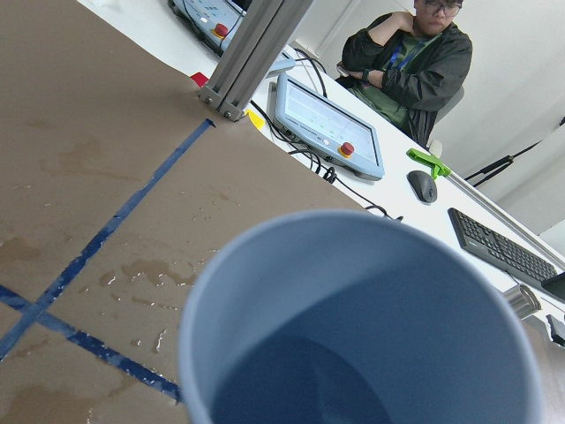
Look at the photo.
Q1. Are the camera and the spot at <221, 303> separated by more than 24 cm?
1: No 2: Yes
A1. 1

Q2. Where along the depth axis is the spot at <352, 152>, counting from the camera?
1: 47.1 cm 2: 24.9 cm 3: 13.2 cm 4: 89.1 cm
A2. 4

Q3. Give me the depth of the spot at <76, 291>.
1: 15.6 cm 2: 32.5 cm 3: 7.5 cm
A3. 2

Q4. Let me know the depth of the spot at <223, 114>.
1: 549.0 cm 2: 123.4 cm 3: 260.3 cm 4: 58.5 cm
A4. 4

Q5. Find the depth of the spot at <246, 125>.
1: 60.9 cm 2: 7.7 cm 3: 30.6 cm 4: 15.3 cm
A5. 1

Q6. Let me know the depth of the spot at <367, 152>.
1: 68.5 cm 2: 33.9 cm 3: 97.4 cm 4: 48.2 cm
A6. 3

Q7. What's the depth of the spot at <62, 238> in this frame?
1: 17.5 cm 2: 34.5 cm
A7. 2

